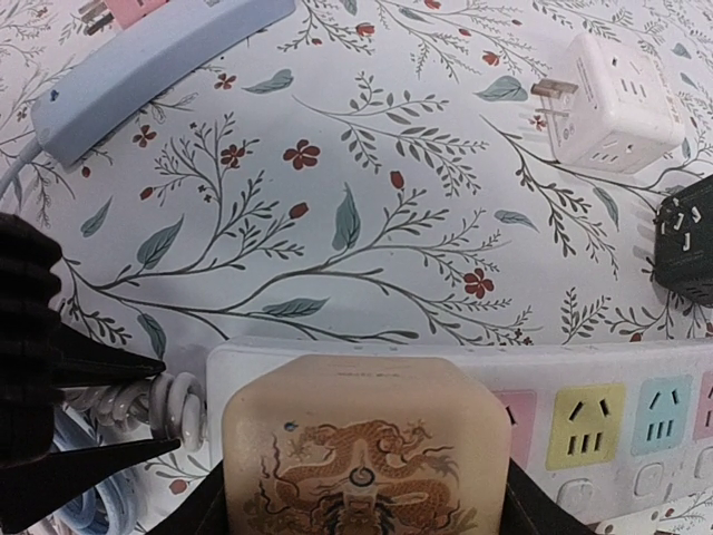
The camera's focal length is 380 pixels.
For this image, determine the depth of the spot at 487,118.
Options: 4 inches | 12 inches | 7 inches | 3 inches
7 inches
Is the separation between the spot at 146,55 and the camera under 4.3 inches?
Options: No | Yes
No
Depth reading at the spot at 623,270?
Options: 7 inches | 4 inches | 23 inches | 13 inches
7 inches
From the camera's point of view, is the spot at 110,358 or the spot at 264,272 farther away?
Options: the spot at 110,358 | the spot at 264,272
the spot at 264,272
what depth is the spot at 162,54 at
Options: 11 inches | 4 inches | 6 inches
6 inches
